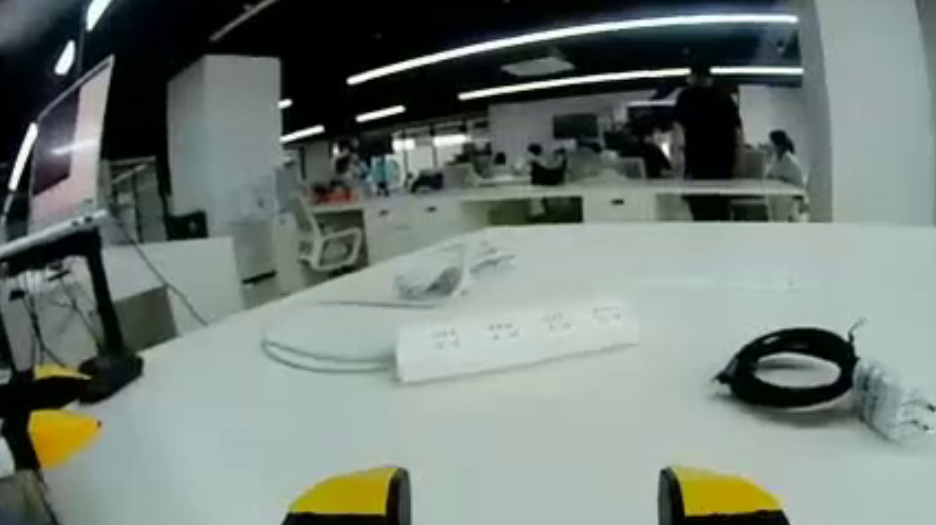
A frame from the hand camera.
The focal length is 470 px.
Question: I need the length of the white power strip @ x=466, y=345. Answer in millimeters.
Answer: 199

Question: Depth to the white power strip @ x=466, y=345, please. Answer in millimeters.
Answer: 361

